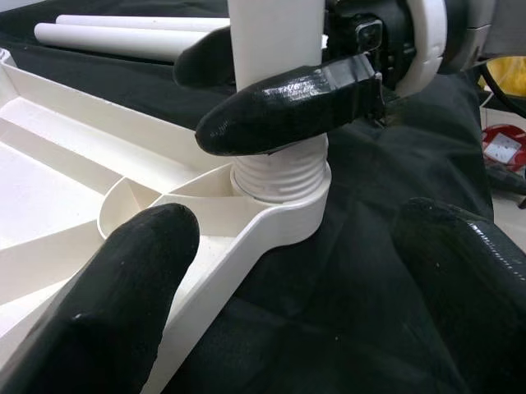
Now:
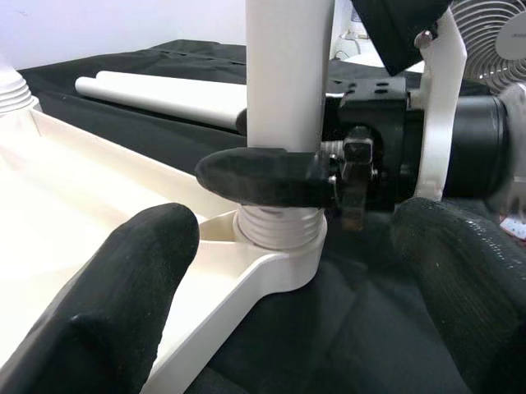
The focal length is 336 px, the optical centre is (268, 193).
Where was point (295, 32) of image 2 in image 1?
out of view
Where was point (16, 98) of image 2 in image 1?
out of view
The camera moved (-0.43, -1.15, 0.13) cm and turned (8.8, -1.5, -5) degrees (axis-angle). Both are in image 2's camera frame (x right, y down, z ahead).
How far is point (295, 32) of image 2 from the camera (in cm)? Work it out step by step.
Match in image 1: out of view, so can't triangulate
Depth by eye ≈ 13.0 cm
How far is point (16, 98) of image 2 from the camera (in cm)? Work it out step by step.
Match in image 1: out of view, so can't triangulate
Depth by eye ≈ 28.7 cm
